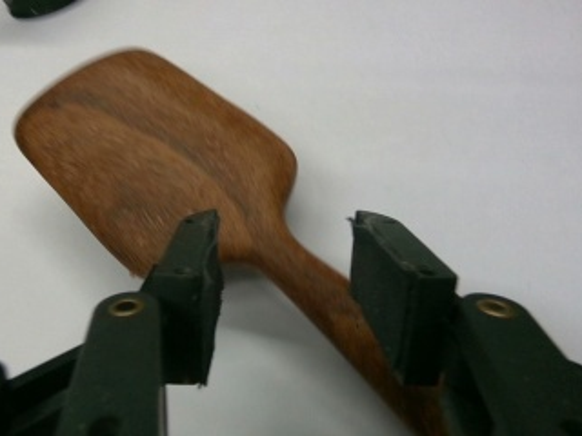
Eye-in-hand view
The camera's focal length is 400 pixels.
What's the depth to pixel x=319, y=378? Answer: about 14.2 cm
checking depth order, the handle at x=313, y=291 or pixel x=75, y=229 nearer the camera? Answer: the handle at x=313, y=291
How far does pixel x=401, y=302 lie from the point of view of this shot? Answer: about 7.7 cm
